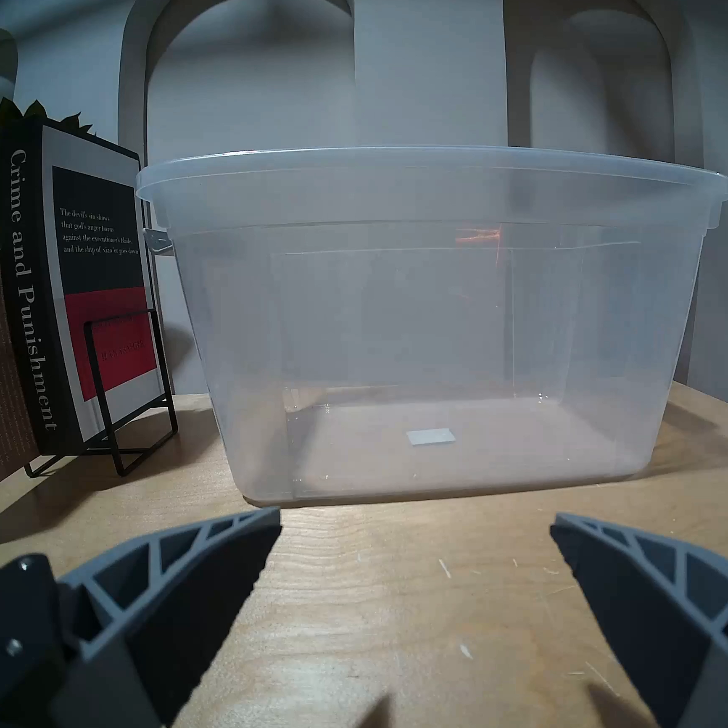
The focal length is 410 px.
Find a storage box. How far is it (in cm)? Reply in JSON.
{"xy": [431, 334], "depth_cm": 25.4}
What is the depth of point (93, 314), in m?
0.322
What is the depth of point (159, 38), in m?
1.191
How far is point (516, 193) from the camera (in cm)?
22.4
